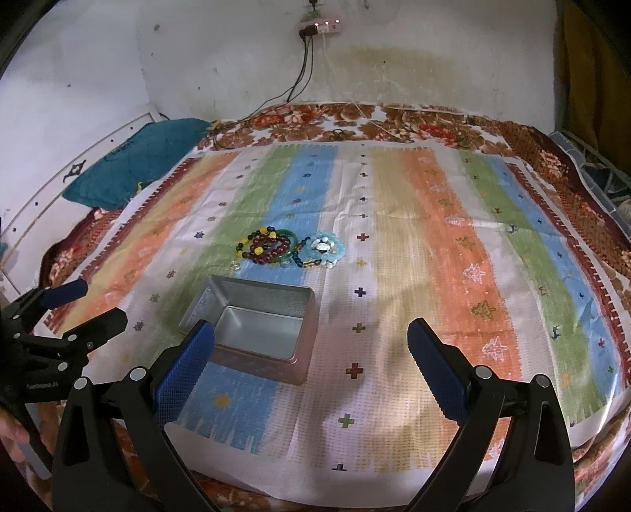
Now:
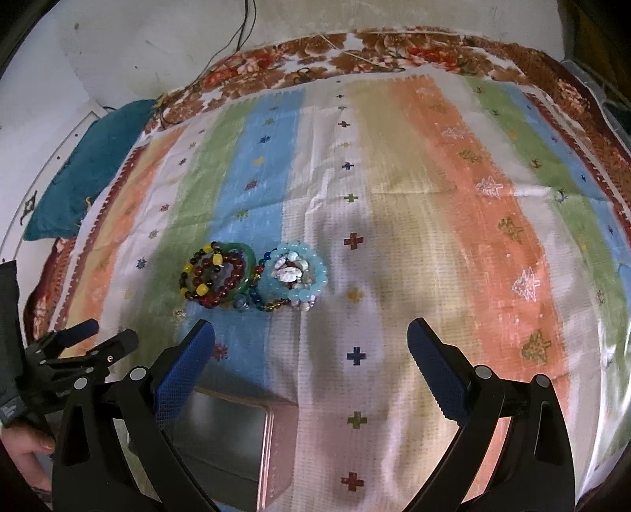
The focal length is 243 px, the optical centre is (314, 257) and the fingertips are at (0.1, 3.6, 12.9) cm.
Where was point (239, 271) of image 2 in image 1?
[286, 244]
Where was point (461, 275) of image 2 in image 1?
[427, 261]
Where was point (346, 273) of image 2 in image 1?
[357, 252]
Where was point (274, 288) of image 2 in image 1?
[311, 254]
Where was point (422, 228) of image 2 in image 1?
[405, 235]
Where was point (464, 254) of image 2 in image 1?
[430, 251]
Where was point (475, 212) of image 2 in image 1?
[440, 231]
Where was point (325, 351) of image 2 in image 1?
[340, 289]
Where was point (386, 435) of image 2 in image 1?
[378, 337]
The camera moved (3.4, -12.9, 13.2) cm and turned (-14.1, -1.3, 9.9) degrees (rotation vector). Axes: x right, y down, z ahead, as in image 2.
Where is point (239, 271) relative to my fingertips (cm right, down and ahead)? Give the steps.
Match in image 1: (286, 244)
Lens distortion: small
With the camera's turn undone = (286, 244) rotated by (14.1, 1.3, -9.9) degrees = (283, 187)
Parallax in y = 187 - 271 = -84 px
Pixels from centre = 187 - 257 = -70 px
Depth = (focal length * move down - pixels from centre * move ahead) / parallax = (243 * (-12.9) - (-70) * 13.2) / (-84) = (-3134.7 - (-924)) / (-84) = -2210.7 / (-84) = 26.3 cm
Right of the camera ≈ -8.4 cm
Down from the camera ≈ 1.5 cm
Offset = (right, down, depth) - fingertips = (-8.4, 1.5, 26.3) - (0.1, 3.6, 12.9) = (-8.5, -2.1, 13.4) cm
If I closed now, would that point be between the fingertips? no
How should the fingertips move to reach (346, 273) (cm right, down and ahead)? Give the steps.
Match in image 1: (357, 252)
Lens distortion: small
With the camera's turn undone = (357, 252) rotated by (14.1, 1.3, -9.9) degrees = (358, 182)
Parallax in y = 182 - 273 = -91 px
Pixels from centre = 182 - 257 = -75 px
Depth = (focal length * move down - pixels from centre * move ahead) / parallax = (243 * (-12.9) - (-75) * 13.2) / (-91) = (-3134.7 - (-990)) / (-91) = -2144.7 / (-91) = 23.6 cm
Right of the camera = (x - centre x) * depth / focal length = (346 - 314) * 23.6 / 243 = 3.1 cm
Down from the camera = (y - centre y) * depth / focal length = (273 - 257) * 23.6 / 243 = 1.6 cm
Offset = (right, down, depth) - fingertips = (3.1, 1.6, 23.6) - (0.1, 3.6, 12.9) = (3.0, -2.0, 10.7) cm
If I closed now, would that point be between the fingertips? no
